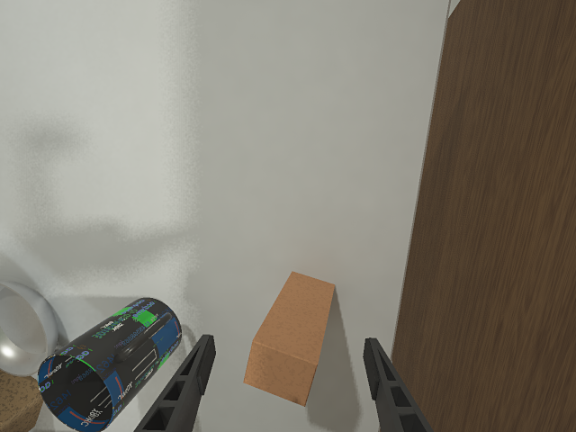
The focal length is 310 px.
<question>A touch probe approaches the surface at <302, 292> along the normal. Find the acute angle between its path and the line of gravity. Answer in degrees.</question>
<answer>90</answer>
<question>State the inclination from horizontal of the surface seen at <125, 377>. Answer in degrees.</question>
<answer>89</answer>
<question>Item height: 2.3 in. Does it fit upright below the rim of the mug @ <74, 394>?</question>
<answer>yes</answer>
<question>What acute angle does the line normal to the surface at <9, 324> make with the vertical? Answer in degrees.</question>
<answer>0</answer>
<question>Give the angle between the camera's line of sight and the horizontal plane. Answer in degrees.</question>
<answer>71</answer>
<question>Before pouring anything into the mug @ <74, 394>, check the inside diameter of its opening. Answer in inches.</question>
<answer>3.4</answer>
